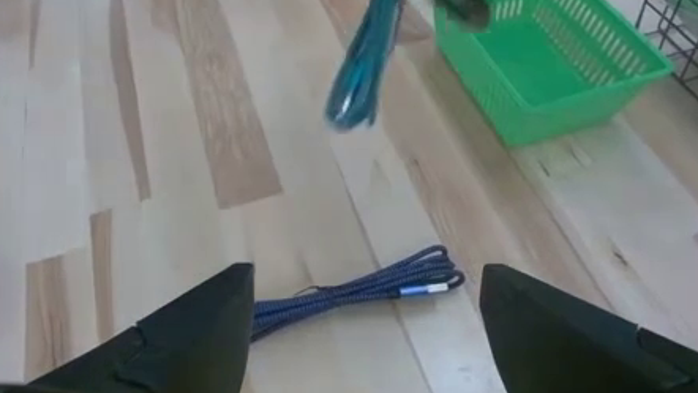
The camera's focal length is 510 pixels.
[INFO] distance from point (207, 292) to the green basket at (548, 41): 42.8 centimeters
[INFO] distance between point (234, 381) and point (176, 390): 2.8 centimeters
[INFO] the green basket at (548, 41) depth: 43.9 centimeters
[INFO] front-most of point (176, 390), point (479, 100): point (176, 390)
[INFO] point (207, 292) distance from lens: 8.6 centimeters
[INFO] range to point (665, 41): 44.5 centimeters
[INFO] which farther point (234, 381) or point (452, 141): point (452, 141)
